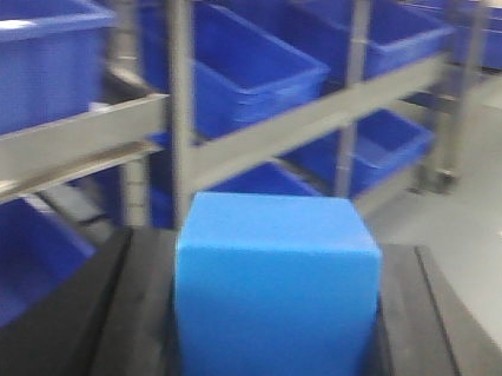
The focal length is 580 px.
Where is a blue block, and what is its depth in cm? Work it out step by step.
Position in the image: (276, 309)
Endpoints: (175, 309), (374, 318)
Size in pixels = √((374 − 175)² + (318 − 309)²) = 199 px
Actual size ≈ 3.2 cm
Depth = focal length × actual size / size in pixels = 580 × 3.2 / 199 = 9.3 cm
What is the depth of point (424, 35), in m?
1.947
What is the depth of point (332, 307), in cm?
9.5
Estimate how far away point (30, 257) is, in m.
1.389
